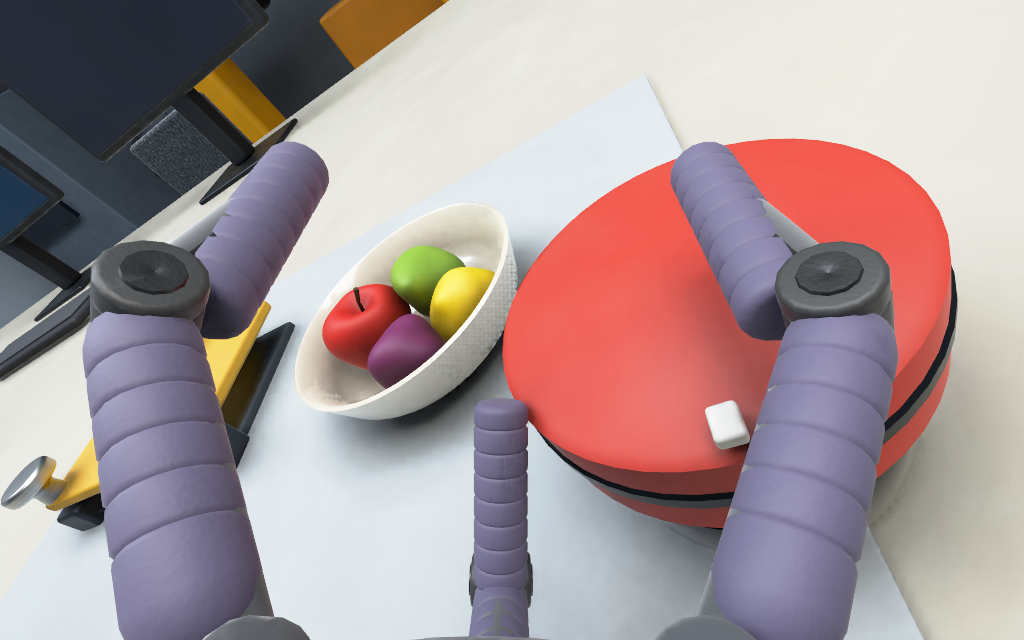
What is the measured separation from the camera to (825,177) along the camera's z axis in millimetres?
127

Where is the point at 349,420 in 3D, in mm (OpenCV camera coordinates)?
(-99, 61, 310)

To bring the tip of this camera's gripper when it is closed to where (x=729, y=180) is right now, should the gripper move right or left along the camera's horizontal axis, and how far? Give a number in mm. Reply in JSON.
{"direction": "right", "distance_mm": 44}

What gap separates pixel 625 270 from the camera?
14.5 cm

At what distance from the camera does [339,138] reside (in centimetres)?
85.6

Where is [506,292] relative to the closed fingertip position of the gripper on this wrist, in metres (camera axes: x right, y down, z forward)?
(0.000, -0.001, 0.127)

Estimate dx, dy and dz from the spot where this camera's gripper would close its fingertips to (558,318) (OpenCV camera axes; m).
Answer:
(0.016, 0.012, 0.018)

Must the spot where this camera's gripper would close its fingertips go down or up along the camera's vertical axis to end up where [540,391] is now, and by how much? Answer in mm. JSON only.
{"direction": "down", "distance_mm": 31}

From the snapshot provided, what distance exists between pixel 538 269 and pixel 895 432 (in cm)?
10.3

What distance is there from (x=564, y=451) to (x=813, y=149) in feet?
0.339

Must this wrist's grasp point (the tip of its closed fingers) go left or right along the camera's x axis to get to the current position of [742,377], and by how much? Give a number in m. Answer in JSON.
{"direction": "right", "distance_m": 0.050}

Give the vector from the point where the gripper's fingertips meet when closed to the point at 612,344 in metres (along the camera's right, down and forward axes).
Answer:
(0.028, 0.019, 0.001)

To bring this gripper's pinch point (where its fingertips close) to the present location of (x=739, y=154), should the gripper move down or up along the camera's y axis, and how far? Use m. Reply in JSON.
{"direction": "up", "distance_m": 0.036}

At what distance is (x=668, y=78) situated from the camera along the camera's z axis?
0.375 m

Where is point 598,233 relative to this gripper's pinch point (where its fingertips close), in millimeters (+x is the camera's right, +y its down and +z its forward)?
(30, -15, 34)

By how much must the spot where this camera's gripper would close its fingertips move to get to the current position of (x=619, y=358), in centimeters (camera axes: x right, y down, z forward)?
(2.9, 2.2, -0.3)

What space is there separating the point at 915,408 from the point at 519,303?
3.98 inches

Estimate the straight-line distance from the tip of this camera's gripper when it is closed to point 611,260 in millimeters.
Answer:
39

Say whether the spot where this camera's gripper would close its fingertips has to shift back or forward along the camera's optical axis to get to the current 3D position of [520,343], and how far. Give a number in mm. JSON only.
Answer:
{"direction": "forward", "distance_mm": 20}

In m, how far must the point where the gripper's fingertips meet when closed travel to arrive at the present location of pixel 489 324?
0.119
